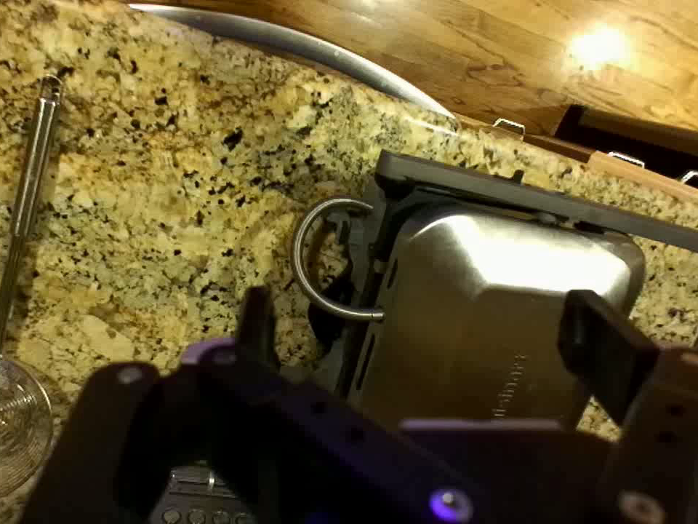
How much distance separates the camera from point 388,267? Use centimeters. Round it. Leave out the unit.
41

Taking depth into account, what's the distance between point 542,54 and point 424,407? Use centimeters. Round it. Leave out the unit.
133

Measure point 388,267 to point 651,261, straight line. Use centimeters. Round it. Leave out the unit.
37

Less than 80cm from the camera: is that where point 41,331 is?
Yes

